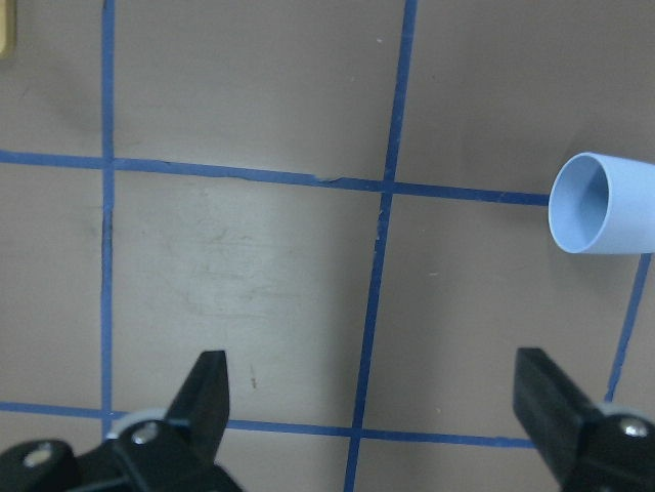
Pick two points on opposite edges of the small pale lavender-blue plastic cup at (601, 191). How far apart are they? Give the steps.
Real size ≈ 7.3 cm
Edge pixels: (601, 155), (601, 253)
Apparent size = 253 - 155 = 98 px
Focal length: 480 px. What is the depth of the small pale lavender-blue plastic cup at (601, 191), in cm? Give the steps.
Depth = focal length * real size / apparent size = 480 * 7.3 / 98 = 35.8 cm
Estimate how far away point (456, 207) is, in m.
0.417
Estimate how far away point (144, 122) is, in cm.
39.6
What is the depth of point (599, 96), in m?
0.398
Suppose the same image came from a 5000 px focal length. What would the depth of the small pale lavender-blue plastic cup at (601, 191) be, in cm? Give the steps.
Depth = focal length * real size / apparent size = 5000 * 7.3 / 98 = 372.4 cm
